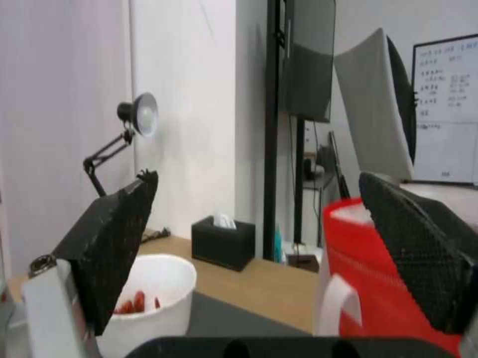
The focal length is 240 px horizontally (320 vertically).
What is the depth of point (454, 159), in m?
2.167
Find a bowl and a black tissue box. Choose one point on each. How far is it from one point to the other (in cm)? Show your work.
Bowl: pixel (167, 277), depth ≈ 62.9 cm
Black tissue box: pixel (228, 247), depth ≈ 80.2 cm
Difference in the image plane ≈ 15.3 cm
Depth difference = 80.2 − 62.9 = 17.3 cm
Total distance = √(difference in the image plane² + depth difference²) = √(15.3² + 17.3²) = 23.1 cm
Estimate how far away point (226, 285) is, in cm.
72.6
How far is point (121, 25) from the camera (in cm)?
110.9
